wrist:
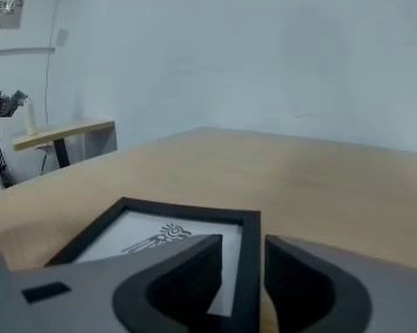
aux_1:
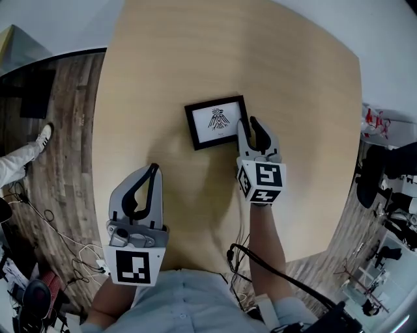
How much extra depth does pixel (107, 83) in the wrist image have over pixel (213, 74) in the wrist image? roughly 300 millimetres
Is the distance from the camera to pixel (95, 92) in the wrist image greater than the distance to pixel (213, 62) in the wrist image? yes
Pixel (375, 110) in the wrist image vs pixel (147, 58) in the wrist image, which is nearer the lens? pixel (375, 110) in the wrist image
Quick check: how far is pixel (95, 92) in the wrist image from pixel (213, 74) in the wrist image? roughly 701 millimetres
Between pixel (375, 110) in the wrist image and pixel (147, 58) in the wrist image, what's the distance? roughly 669 millimetres
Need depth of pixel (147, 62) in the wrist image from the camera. roughly 552 millimetres
